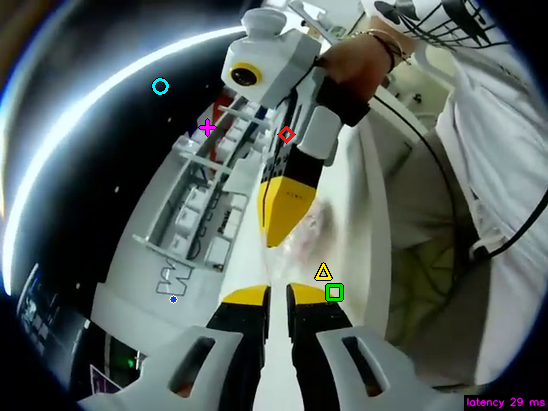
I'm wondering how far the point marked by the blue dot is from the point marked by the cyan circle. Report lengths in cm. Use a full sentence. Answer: The segment joining the point marked by the cyan circle and the point marked by the blue dot has a length of 349.9 centimetres.
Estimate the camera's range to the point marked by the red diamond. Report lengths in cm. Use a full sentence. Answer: The distance from the camera to the point marked by the red diamond is 13.1 centimetres.
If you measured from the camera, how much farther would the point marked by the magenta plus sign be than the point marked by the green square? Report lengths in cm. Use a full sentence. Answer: Depth-wise, the point marked by the magenta plus sign exceeds the point marked by the green square by 369.7 centimetres.
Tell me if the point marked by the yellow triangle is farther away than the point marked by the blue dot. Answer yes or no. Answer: No
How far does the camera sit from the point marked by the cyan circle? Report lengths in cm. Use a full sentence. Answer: The point marked by the cyan circle has a depth from the camera of 208.5 centimetres.
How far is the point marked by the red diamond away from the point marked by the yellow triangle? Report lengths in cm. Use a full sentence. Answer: A straight line from the point marked by the red diamond to the point marked by the yellow triangle would be 11.8 centimetres long.
